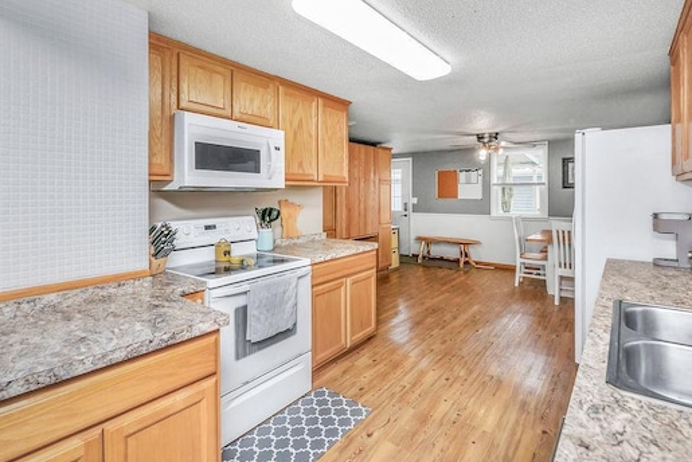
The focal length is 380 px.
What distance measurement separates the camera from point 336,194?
475 cm

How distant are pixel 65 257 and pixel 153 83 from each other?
102 cm

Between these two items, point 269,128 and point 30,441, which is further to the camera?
point 269,128

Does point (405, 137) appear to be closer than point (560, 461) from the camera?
No

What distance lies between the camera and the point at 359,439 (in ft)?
6.59

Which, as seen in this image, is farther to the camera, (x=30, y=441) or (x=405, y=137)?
(x=405, y=137)

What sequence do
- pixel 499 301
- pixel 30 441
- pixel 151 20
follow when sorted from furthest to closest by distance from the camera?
pixel 499 301 > pixel 151 20 > pixel 30 441

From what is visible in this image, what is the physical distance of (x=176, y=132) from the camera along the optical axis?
2084 millimetres

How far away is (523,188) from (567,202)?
70 cm

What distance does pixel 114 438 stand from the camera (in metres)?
1.13

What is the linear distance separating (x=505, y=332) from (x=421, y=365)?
3.71 ft

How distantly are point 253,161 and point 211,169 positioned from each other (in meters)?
0.32

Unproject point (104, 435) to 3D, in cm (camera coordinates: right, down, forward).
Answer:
(-69, 59, 110)

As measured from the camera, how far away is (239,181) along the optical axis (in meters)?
2.34

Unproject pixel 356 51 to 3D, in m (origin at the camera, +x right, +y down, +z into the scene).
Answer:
(0.06, -1.09, 2.25)

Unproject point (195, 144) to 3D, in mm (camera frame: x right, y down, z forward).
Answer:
(-841, -486, 2099)

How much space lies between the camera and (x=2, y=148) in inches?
55.1

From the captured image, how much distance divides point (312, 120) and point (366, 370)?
77.6 inches

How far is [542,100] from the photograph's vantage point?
337 cm

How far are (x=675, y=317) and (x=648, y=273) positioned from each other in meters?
0.82

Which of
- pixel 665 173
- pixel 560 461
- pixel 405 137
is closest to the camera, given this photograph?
pixel 560 461

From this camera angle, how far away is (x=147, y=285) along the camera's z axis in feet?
5.97

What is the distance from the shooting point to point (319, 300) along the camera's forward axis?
8.68 feet
